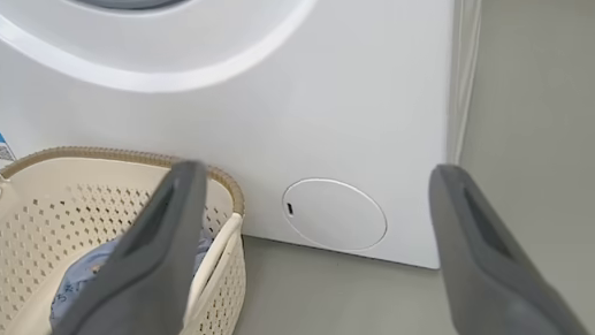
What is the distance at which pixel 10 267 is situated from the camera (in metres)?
0.608

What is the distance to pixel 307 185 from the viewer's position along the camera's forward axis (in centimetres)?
54.6

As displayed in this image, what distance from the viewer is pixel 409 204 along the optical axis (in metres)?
0.518

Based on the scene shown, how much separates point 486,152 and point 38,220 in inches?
20.66

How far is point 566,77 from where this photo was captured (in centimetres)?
80.9

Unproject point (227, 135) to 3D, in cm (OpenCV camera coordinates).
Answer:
(-6.6, -3.0, 53.3)

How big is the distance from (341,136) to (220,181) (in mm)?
130

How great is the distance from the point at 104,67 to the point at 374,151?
10.64 inches

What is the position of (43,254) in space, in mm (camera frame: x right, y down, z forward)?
(-278, 94, 640)

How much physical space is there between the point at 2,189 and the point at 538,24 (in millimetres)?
810

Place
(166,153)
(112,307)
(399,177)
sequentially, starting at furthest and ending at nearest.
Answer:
(166,153) → (399,177) → (112,307)

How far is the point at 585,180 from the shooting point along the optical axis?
26.12 inches

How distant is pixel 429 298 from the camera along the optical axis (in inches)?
22.76

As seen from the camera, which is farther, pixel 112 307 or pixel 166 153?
pixel 166 153

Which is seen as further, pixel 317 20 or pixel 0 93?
pixel 0 93

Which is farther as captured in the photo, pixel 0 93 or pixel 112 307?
pixel 0 93

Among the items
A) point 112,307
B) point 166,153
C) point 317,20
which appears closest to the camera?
point 112,307

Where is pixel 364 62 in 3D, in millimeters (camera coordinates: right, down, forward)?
(49, -79, 425)

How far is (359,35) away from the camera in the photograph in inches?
16.12

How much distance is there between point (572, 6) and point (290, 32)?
72.7 cm

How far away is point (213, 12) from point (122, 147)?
20.8cm

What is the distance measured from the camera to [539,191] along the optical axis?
26.03 inches

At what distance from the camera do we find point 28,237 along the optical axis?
621 millimetres
